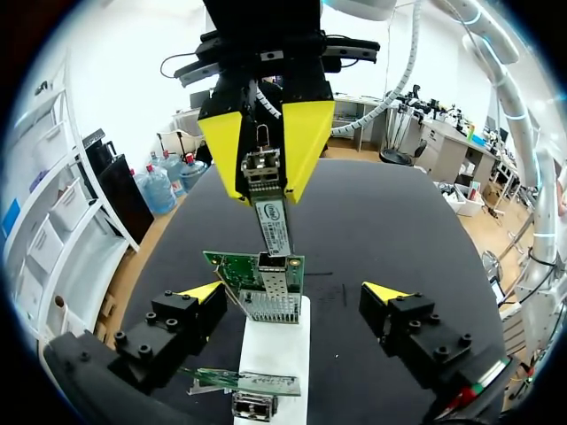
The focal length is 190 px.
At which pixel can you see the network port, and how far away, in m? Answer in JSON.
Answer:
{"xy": [271, 297], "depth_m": 0.140}

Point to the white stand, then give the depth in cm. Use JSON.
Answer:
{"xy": [275, 354], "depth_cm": 17.0}

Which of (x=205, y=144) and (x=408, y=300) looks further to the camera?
(x=205, y=144)

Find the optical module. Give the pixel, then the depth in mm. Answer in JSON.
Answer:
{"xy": [273, 222], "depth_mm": 90}

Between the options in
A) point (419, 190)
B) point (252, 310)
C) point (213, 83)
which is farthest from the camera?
point (213, 83)

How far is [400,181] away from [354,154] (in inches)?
84.27

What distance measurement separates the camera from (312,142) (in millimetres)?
85

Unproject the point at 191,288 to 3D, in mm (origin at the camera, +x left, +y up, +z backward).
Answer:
(152, -108, -237)

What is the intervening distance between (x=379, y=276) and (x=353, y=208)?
6.18 inches

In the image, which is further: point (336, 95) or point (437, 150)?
point (336, 95)

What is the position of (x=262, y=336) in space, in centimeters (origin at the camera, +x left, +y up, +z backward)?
(3.5, -14.3, -18.6)

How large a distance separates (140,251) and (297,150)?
5.533ft

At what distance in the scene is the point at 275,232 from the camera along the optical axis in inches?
3.70

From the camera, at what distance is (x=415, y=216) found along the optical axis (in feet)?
1.132

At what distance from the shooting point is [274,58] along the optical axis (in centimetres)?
9.4

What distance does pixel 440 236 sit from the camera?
298 mm

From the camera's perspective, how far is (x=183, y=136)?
151.3cm

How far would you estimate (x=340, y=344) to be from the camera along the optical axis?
0.182m

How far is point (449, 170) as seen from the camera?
1370mm

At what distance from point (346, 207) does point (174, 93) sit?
9.347ft
